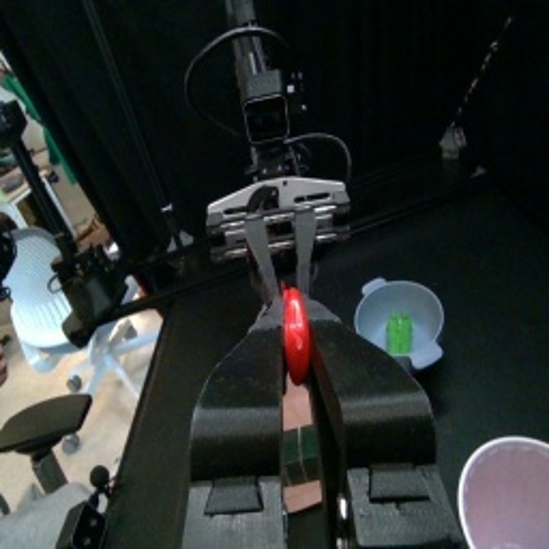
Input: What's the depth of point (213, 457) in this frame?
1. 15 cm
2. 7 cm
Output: 2
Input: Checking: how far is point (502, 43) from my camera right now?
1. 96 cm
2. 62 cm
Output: 2
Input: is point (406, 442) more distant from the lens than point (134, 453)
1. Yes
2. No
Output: 2
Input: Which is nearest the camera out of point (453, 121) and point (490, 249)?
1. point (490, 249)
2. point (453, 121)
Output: 1
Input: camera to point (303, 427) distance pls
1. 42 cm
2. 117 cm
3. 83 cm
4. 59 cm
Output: 1
